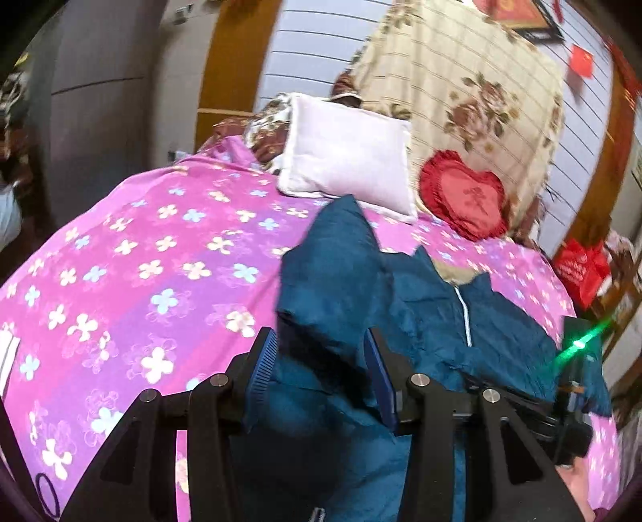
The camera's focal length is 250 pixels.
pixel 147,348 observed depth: 21 centimeters
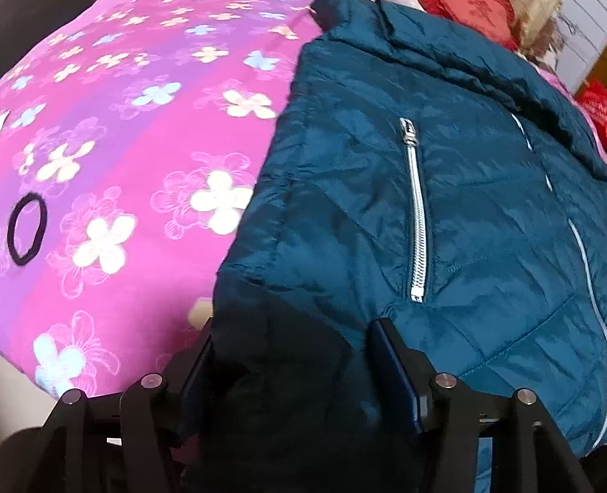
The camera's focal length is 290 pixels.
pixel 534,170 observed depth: 20 centimeters
